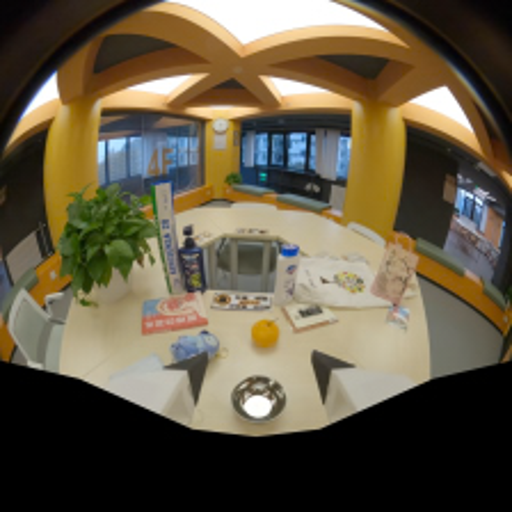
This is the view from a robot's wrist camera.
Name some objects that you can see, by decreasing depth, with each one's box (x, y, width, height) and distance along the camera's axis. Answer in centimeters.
1. green potted plant: [224, 171, 18, 14], 460.5 cm
2. gray chair: [347, 222, 39, 25], 145.4 cm
3. white tote bag: [295, 258, 94, 51], 76.1 cm
4. pink paper bag: [370, 233, 48, 73], 63.1 cm
5. dark blue pump bottle: [178, 226, 28, 67], 59.9 cm
6. small white notebook: [281, 302, 57, 29], 59.3 cm
7. red and blue book: [142, 293, 66, 41], 57.6 cm
8. white bottle: [274, 245, 25, 61], 56.9 cm
9. tall blue white box: [151, 183, 34, 112], 51.6 cm
10. orange fruit: [251, 320, 28, 27], 47.5 cm
11. blue plush toy: [169, 331, 50, 30], 39.2 cm
12. metal bowl: [231, 375, 55, 48], 35.0 cm

